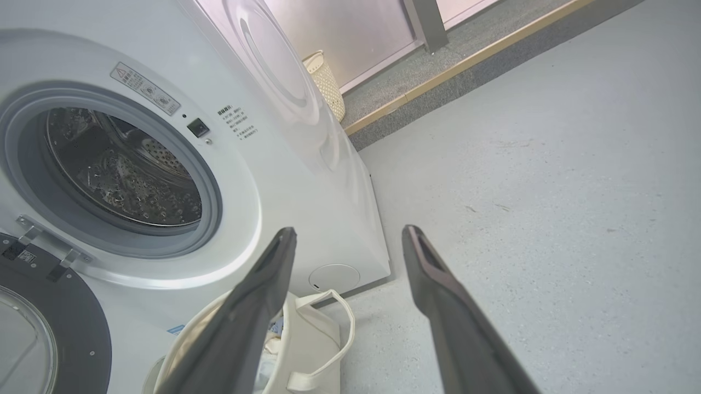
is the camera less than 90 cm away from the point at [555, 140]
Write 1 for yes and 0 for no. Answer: 1
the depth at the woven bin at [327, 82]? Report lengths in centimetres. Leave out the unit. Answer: 97.0
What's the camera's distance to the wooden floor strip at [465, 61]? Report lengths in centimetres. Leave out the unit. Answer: 88.8
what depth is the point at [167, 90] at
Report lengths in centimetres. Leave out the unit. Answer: 34.1
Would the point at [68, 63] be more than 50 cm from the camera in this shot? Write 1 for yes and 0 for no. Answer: 0
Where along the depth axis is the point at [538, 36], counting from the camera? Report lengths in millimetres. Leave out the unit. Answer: 846
